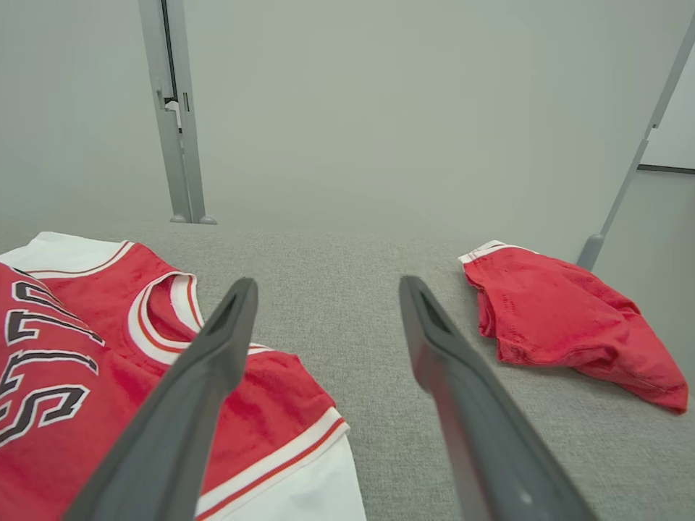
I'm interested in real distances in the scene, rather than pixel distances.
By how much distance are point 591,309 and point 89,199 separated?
3.089 ft

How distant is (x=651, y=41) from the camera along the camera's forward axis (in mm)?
710

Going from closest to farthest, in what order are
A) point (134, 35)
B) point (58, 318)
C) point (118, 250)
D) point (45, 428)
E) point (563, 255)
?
point (45, 428) → point (58, 318) → point (118, 250) → point (134, 35) → point (563, 255)

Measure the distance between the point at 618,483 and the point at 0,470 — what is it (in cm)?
35.5

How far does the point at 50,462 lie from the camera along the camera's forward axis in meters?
0.168

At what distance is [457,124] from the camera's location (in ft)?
2.499

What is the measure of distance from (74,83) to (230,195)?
0.376 metres

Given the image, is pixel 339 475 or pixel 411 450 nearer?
pixel 339 475

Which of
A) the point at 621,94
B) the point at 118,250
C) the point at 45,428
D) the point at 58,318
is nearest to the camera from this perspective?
the point at 45,428

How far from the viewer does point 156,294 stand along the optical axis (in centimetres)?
29.8

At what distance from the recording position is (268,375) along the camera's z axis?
223 mm

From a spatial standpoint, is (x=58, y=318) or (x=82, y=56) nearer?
(x=58, y=318)

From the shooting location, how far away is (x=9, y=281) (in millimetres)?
232

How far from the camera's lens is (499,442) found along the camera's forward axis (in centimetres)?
6.4

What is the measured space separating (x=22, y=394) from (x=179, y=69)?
0.669m

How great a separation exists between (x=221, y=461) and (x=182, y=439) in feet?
0.515

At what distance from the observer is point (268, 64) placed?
0.674m

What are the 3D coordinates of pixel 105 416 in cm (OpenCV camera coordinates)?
(-13.7, 8.9, 18.9)

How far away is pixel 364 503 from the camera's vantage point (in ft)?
0.642

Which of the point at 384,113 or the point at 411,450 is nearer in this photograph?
the point at 411,450

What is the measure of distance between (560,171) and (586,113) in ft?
0.402

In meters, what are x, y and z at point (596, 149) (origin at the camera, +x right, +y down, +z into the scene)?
(0.537, -0.241, 0.816)

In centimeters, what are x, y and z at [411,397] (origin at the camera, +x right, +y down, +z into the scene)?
(4.4, 9.6, 25.5)
